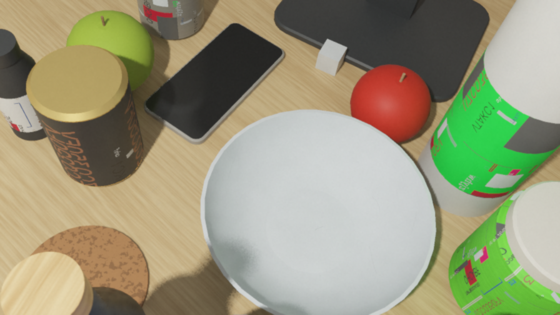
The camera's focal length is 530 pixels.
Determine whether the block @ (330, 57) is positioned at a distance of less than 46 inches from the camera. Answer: yes
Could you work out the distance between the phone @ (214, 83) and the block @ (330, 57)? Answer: 4.9 inches
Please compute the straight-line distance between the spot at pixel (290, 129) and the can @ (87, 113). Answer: 7.0 inches
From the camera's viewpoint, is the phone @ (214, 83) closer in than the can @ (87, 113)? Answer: no
